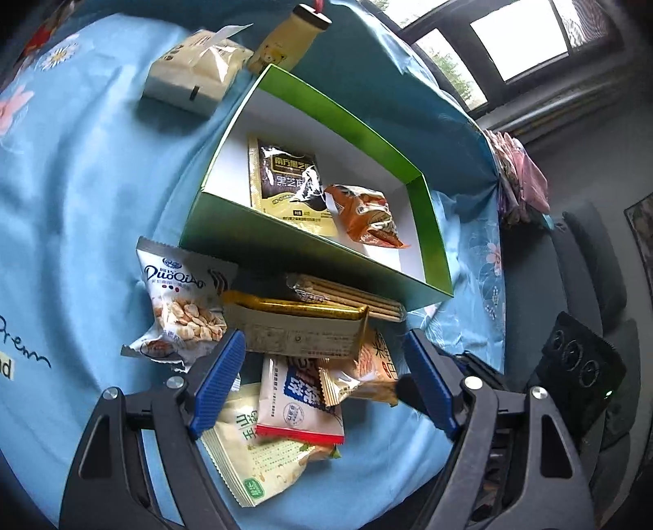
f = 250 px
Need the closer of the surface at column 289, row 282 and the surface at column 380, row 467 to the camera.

The surface at column 289, row 282 sits closer.

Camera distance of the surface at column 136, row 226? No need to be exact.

Close to 14 centimeters.

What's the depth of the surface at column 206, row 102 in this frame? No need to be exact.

About 19 centimeters.

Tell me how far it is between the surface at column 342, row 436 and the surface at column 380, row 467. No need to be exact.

About 10 centimeters.

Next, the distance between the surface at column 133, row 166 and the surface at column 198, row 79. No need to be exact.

Approximately 10 centimeters.

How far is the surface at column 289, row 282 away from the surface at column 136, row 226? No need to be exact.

12 centimeters

